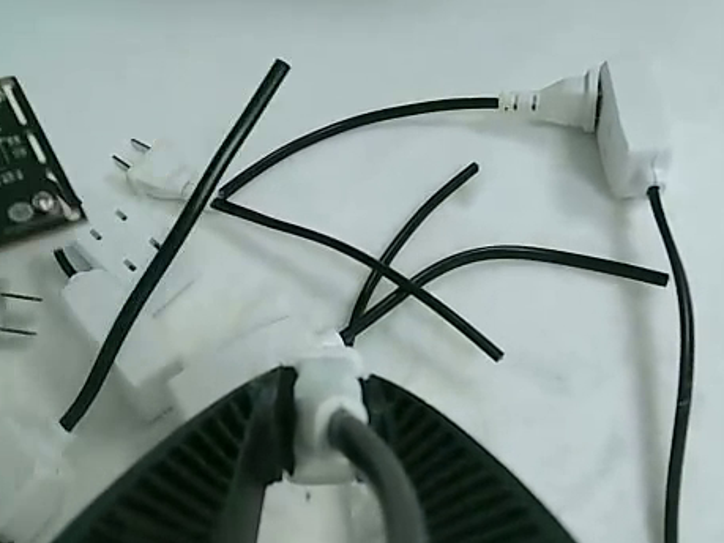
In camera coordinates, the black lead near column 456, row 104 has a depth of 12.1 inches.
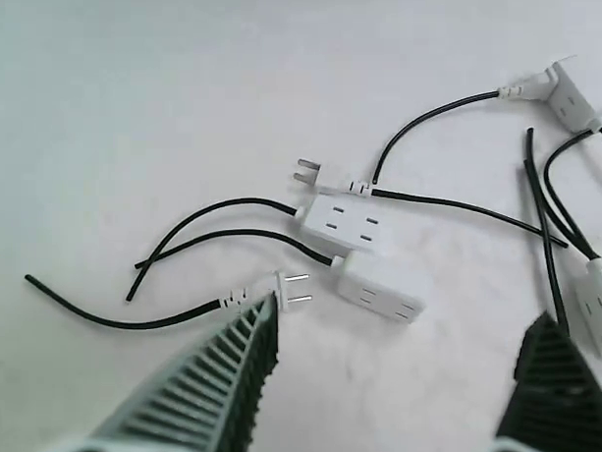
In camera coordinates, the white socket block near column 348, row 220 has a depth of 9.8 inches.
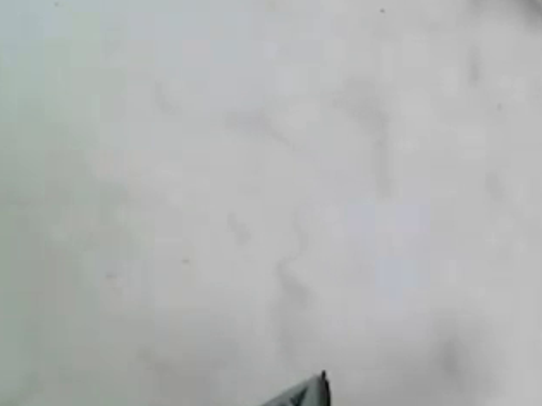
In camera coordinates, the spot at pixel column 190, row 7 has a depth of 7.1 inches.
